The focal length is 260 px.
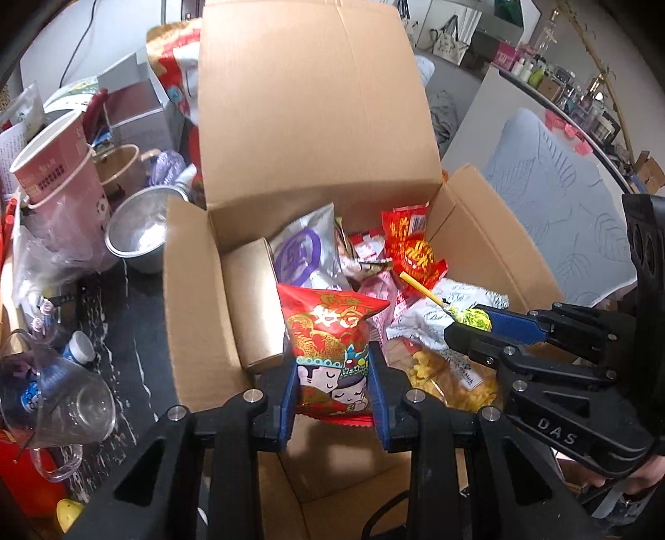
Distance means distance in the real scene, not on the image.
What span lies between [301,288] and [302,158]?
0.123 metres

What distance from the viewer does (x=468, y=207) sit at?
0.724ft

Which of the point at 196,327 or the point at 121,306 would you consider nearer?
the point at 196,327

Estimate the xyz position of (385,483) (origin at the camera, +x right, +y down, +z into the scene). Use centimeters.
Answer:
(4.2, 15.8, 15.0)

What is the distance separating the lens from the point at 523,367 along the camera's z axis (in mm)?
86

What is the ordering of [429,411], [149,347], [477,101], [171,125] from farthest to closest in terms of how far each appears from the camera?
[477,101], [171,125], [149,347], [429,411]

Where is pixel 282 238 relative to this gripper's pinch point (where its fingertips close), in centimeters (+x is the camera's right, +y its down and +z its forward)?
(-3.9, -6.9, 7.0)

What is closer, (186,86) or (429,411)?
(429,411)

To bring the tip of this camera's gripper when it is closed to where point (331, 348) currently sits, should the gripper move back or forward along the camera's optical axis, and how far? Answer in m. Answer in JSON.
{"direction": "back", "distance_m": 0.035}

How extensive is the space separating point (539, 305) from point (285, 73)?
290 millimetres

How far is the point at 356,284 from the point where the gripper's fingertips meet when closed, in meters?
0.086

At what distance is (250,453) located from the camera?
54 mm

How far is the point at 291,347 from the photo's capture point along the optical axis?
109 millimetres

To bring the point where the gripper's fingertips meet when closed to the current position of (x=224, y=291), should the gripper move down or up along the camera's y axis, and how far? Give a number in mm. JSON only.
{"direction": "up", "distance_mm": 27}

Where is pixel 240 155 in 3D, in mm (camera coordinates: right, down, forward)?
(-67, -93, 164)

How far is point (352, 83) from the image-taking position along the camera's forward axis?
0.178m

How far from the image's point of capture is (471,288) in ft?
0.676

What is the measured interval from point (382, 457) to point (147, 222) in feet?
1.110

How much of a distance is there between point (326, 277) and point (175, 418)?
0.113m

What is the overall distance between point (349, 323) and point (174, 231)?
0.354ft

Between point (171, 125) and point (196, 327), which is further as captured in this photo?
point (171, 125)

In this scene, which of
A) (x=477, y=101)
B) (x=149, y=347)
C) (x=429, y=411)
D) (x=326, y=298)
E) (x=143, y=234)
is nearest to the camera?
(x=429, y=411)

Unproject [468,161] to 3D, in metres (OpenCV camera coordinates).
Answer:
(0.822, -0.716, 1.250)

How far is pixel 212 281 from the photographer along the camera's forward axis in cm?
14.2

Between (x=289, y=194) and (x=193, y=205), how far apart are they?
74 millimetres

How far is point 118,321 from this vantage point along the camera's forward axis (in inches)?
7.49

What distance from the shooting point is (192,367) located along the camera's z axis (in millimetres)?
96
